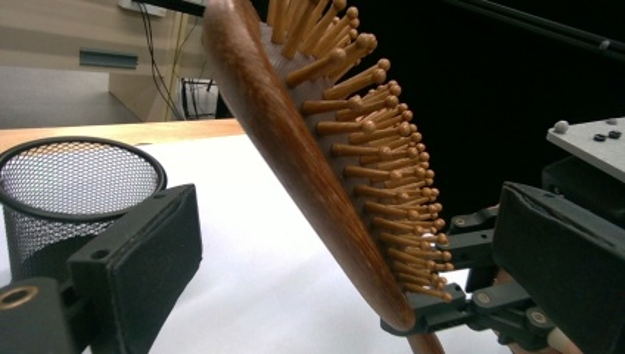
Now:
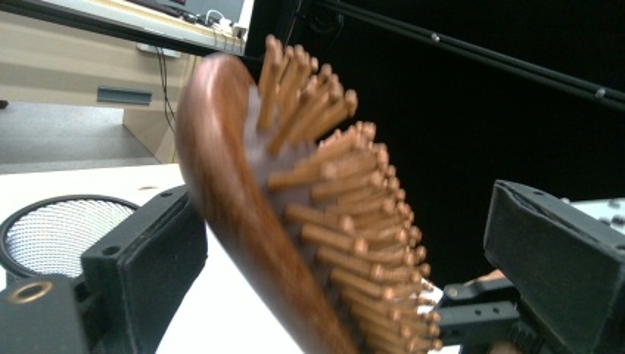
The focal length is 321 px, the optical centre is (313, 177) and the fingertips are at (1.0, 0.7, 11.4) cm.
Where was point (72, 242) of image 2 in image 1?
[70, 185]
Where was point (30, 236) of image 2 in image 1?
[24, 176]
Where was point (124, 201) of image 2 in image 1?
[122, 143]
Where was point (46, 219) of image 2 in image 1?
[40, 160]
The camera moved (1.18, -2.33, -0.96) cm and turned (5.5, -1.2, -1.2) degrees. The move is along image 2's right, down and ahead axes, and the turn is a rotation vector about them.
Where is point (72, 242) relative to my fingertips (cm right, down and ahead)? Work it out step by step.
Match in image 1: (70, 185)
Lens distortion: small
With the camera's turn undone = (70, 185) rotated by (-5.5, 1.2, 1.2) degrees = (79, 211)
Shift in y = 211 − 242 = -31 px
Pixels from centre = 211 − 177 = 34 px
Depth = (focal length × move down − pixels from centre × move ahead) ÷ shift = (321 × (-2.33) − 34 × (-0.96)) ÷ (-31) = (-747.93 − (-32.64)) ÷ (-31) = -715.29 ÷ (-31) = 23.1 cm
Right of the camera ≈ -17.5 cm
Down from the camera ≈ 4.8 cm
Offset = (right, down, depth) − fingertips = (-17.5, 4.8, 23.1) − (1.0, 0.7, 11.4) = (-18.5, 4.1, 11.7) cm
Between the fingers? no
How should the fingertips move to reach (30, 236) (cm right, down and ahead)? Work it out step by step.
Match in image 1: (24, 176)
Lens distortion: small
With the camera's turn undone = (24, 176) rotated by (-5.5, 1.2, 1.2) degrees = (35, 201)
Shift in y = 201 − 236 = -35 px
Pixels from centre = 201 − 177 = 24 px
Depth = (focal length × move down − pixels from centre × move ahead) ÷ shift = (321 × (-2.33) − 24 × (-0.96)) ÷ (-35) = (-747.93 − (-23.04)) ÷ (-35) = -724.89 ÷ (-35) = 20.7 cm
Right of the camera ≈ -18.5 cm
Down from the camera ≈ 3.9 cm
Offset = (right, down, depth) − fingertips = (-18.5, 3.9, 20.7) − (1.0, 0.7, 11.4) = (-19.5, 3.2, 9.3) cm
Between the fingers? no
